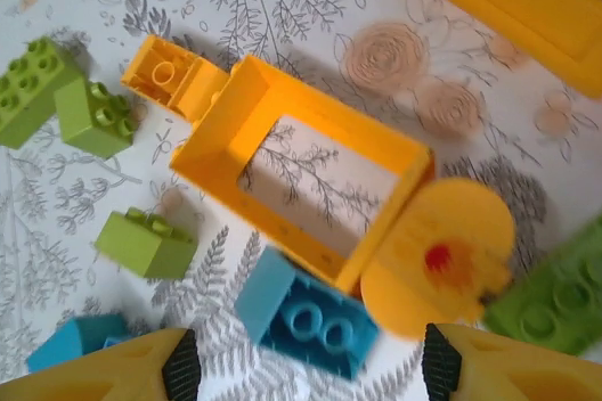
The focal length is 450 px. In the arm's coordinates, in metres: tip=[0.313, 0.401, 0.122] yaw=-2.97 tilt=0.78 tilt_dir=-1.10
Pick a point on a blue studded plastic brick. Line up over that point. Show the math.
Blue studded plastic brick: at (308, 320)
Spot straight below the gripper: (376, 329)
Error right in the image ≈ -0.025 m
Error up in the image ≈ 0.004 m
Image right, in the arm's axes = (cos(yaw), sin(yaw)) = (cos(-2.97), sin(-2.97)) = (-0.985, -0.171)
Image up, in the arm's axes = (-sin(yaw), cos(yaw)) = (0.171, -0.985)
Move = error right * image right + error up * image up = -0.025 * (-0.985, -0.171) + 0.004 * (0.171, -0.985) = (0.025, 0.000) m
New position = tip + move = (0.313, 0.401) + (0.025, 0.000) = (0.338, 0.401) m
Length of the move = sqrt(0.025^2 + 0.000^2) = 0.025 m
Lined up before the move (within 0.02 m)? 0.025 >= 0.02, so no
